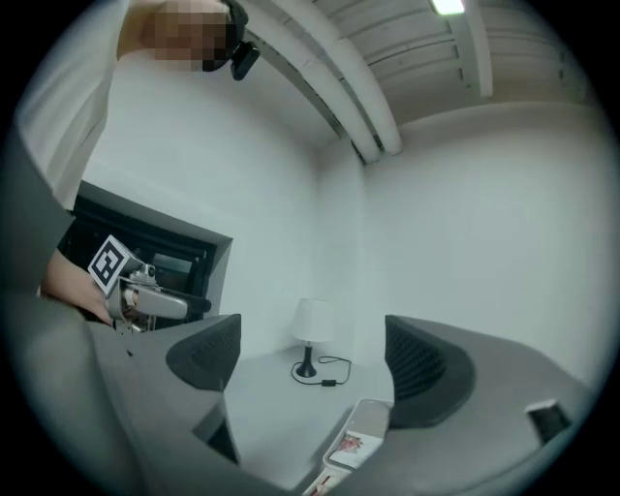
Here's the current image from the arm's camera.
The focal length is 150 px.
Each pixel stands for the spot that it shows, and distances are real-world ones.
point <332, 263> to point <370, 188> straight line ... 76.0 centimetres
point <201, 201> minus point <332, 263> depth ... -40.0 centimetres
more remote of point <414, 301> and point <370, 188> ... point <370, 188>
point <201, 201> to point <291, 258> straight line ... 61.6 centimetres
